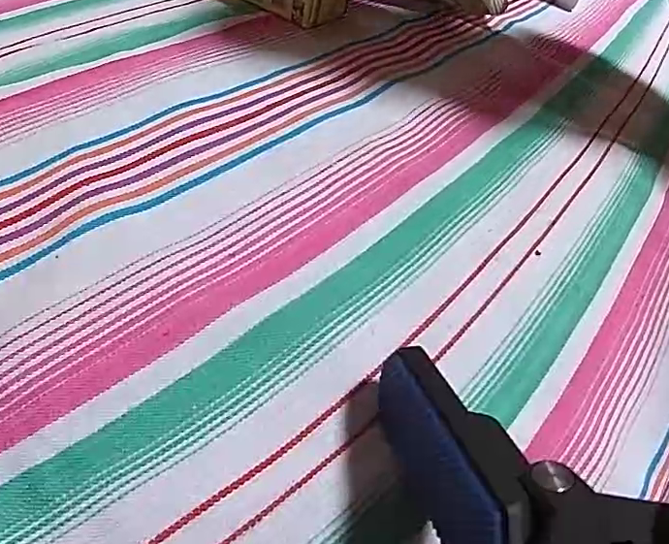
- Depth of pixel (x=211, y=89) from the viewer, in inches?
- 7.7 in
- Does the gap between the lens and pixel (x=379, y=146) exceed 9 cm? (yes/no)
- yes
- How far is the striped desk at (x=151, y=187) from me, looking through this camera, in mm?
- 157 mm
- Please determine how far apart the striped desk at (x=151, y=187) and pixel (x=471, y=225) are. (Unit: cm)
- 9.4 cm
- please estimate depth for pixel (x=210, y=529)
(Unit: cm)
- 10.4 cm
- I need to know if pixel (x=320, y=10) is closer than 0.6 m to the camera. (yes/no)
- yes
